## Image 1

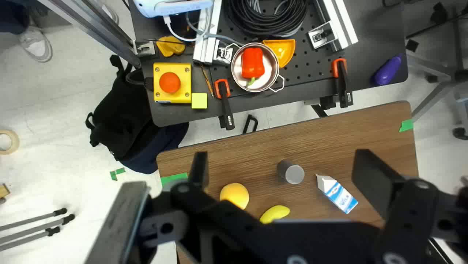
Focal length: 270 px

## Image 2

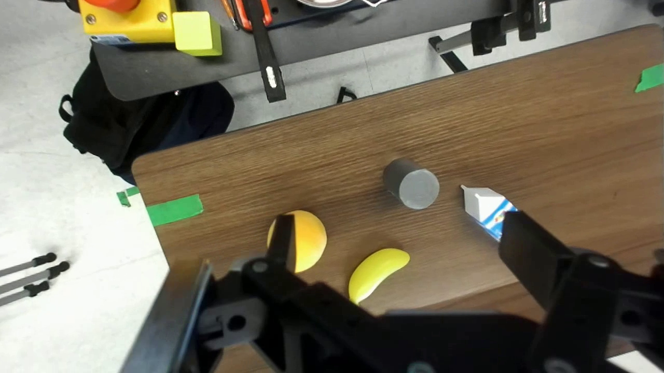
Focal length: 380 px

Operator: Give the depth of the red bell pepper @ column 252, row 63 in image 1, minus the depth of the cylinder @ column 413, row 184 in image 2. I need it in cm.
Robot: 15.7 cm.
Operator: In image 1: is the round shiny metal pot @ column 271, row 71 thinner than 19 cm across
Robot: Yes.
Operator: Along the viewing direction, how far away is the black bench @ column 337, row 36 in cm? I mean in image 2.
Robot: 39.7 cm.
